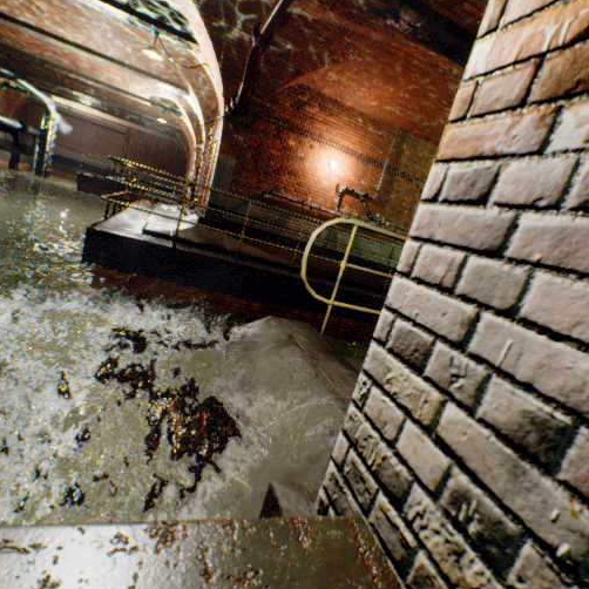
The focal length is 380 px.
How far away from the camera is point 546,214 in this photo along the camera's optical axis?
61 cm

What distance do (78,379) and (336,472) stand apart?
811 cm

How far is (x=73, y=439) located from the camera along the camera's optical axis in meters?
1.76

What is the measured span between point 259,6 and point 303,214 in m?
4.66

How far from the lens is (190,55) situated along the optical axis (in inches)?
435

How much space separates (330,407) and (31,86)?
29.8 metres

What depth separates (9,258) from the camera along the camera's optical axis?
70.4ft

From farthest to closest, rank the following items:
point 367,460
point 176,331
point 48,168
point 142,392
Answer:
point 48,168, point 176,331, point 142,392, point 367,460

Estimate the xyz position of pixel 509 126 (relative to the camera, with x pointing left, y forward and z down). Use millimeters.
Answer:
(-420, 725, -326)

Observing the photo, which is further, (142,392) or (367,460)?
(142,392)

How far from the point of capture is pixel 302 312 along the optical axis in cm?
878

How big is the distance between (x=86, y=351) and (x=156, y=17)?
726 cm

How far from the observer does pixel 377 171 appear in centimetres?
1080

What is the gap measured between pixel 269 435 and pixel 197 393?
641mm

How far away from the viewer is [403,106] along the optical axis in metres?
9.50

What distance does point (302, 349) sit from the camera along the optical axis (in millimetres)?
2818

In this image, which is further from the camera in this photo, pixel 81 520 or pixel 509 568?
pixel 81 520

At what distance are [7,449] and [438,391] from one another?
200 cm

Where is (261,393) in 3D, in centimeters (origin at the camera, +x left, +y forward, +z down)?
(20, 233, 62)

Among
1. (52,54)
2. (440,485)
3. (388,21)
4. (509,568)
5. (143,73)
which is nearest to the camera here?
(509,568)

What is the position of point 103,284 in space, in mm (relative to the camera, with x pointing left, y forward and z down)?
(3651, 7373, -177)

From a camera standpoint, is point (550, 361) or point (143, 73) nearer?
point (550, 361)

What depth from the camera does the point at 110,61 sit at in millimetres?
12554
